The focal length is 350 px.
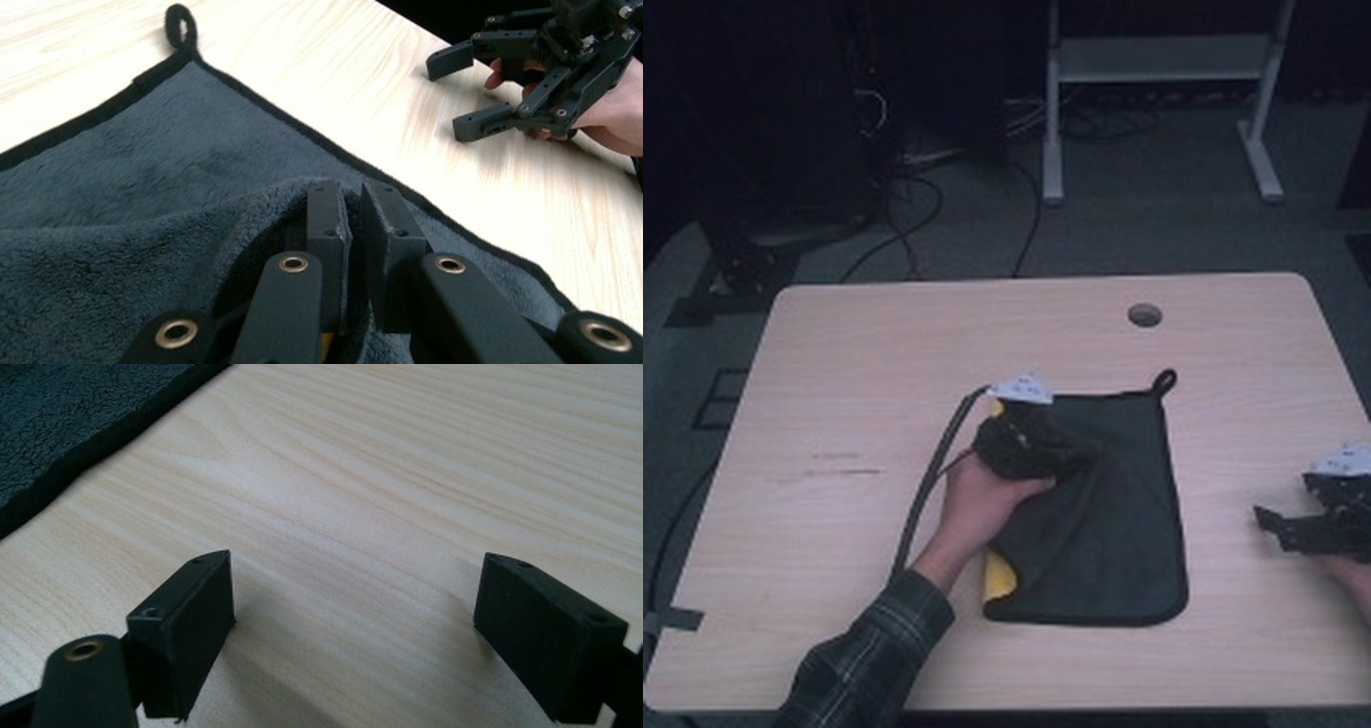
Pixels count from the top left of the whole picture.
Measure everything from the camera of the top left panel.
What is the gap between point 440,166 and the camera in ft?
0.821

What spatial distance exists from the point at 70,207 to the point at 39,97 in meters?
0.074

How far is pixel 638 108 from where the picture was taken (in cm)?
26.0

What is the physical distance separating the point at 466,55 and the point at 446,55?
1.8 centimetres

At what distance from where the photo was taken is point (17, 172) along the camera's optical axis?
0.147m

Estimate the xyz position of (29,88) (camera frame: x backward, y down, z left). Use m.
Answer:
(-0.178, -0.049, 0.150)

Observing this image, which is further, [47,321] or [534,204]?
[534,204]

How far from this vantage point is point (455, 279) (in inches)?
2.53

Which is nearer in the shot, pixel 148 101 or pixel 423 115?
pixel 148 101

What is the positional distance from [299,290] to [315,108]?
196mm

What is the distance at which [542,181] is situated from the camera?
0.281 m

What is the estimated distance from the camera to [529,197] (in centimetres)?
26.1

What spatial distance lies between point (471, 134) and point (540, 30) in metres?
0.105

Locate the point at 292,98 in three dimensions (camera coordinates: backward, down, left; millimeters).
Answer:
(-243, -57, 20)

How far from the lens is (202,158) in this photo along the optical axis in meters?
0.185

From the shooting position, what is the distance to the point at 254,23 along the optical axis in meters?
0.287

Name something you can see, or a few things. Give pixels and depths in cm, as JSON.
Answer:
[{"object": "towel", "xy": [139, 168], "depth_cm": 16.9}]

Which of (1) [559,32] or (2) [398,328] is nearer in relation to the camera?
(2) [398,328]
